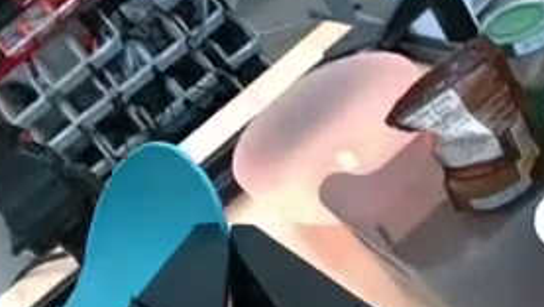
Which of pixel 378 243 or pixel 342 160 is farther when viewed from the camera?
pixel 342 160

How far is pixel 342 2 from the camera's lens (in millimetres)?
2749

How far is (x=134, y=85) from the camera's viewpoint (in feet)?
7.155

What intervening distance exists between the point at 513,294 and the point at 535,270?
0.056 feet

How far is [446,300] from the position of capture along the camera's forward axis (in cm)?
38.1

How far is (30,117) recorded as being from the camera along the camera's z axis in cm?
209.0

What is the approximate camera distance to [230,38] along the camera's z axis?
2.331m

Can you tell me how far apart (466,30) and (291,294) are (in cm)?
66.8

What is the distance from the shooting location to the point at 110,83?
2179mm

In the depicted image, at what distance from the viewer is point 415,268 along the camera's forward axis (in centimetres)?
37.0

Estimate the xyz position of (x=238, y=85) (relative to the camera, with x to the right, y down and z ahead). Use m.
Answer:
(-0.133, -0.251, 2.369)

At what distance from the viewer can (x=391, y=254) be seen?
38.9 centimetres

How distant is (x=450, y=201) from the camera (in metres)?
0.478

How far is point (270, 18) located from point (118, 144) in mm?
1335

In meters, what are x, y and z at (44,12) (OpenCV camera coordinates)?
(-0.783, -0.483, 2.078)

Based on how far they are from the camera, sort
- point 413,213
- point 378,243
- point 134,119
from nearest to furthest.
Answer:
point 378,243 → point 413,213 → point 134,119

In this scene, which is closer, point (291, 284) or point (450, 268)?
point (291, 284)

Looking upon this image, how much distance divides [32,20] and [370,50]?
5.595ft

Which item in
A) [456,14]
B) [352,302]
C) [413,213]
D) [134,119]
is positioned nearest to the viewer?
[352,302]

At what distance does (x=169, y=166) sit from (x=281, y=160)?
47.1 centimetres

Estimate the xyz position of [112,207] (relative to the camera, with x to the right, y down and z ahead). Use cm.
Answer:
(-3.4, 1.1, 13.1)

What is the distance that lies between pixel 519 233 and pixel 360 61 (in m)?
0.265

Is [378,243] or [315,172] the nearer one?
[378,243]
